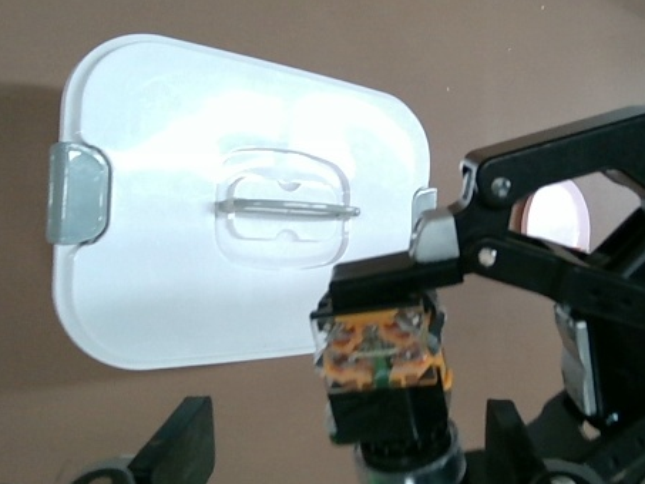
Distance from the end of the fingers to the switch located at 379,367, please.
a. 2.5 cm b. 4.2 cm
a
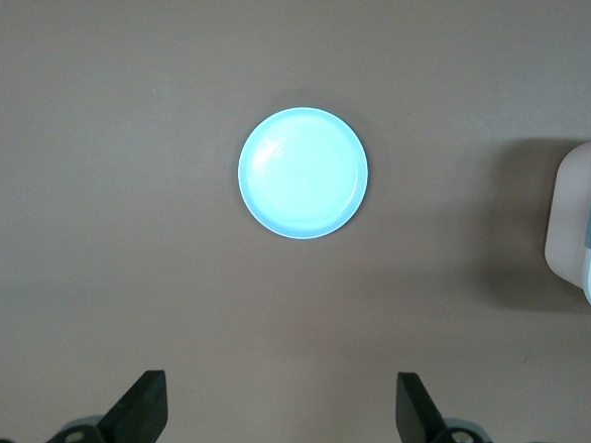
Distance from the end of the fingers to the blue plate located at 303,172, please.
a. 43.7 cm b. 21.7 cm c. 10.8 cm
a
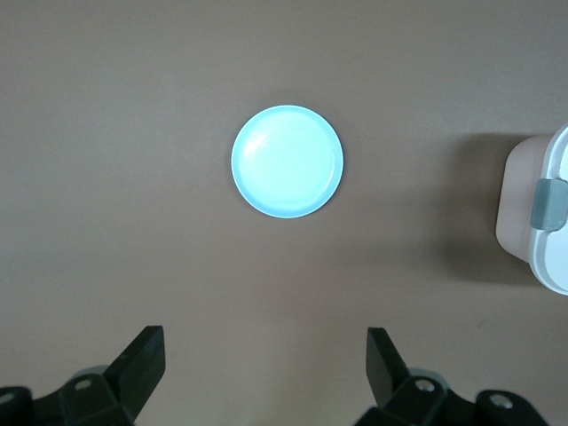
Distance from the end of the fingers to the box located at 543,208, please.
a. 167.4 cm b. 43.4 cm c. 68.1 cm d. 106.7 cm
b
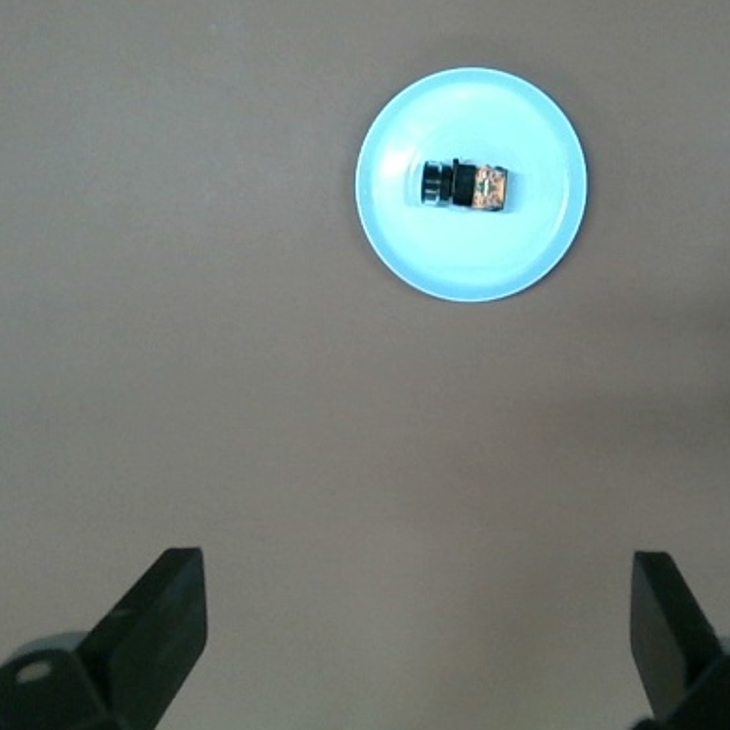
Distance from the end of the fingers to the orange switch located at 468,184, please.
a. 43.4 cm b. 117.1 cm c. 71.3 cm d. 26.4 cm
a
